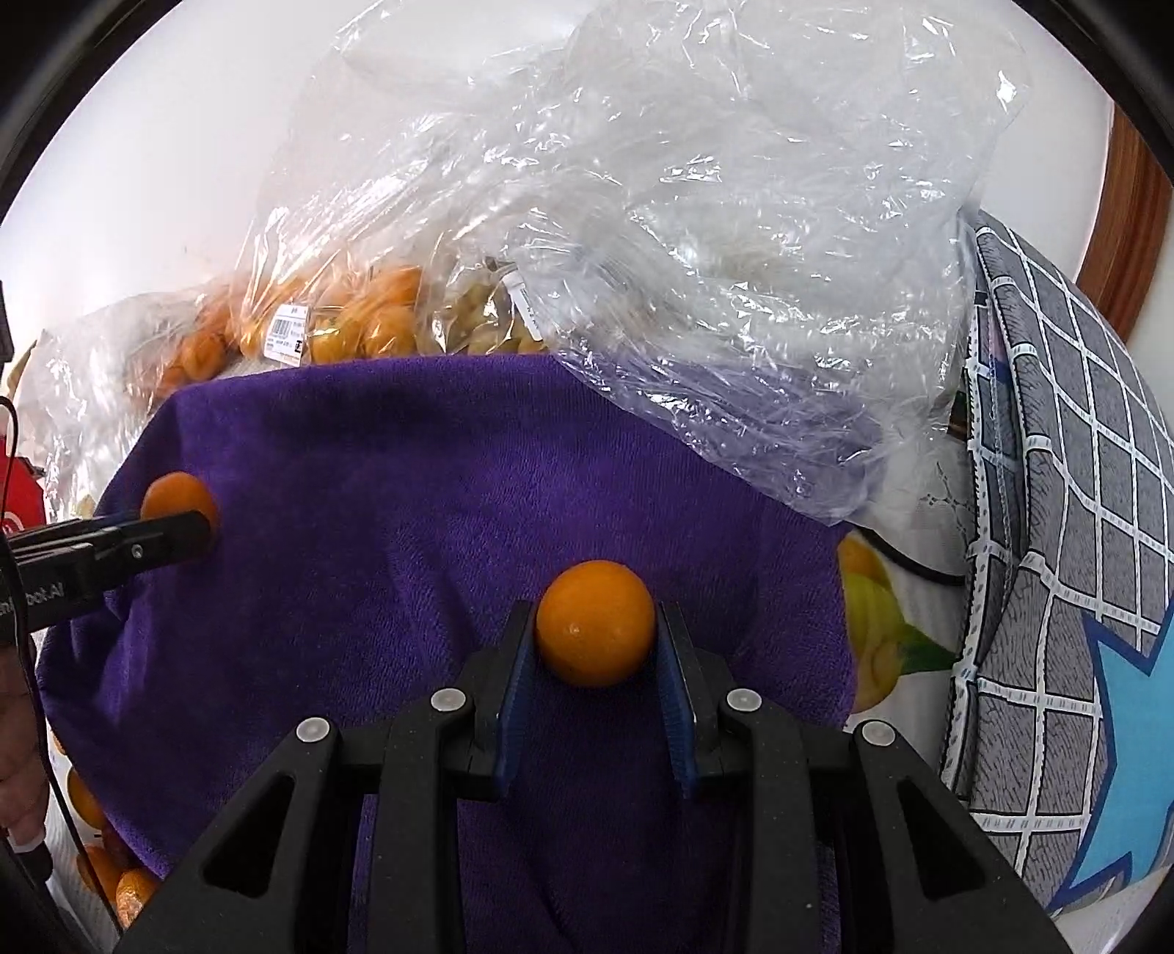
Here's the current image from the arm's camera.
right or left: where does the towel seen at <393, 501> have to go to get to the large orange seen at <596, 614>? right
Destination is the large orange seen at <596, 614>. Moving the towel seen at <393, 501> there: closer to the camera or farther from the camera? closer
Given a maximum jaw aperture of 1 cm, is the large orange seen at <596, 614> too wide to be grasped between the jaws? yes
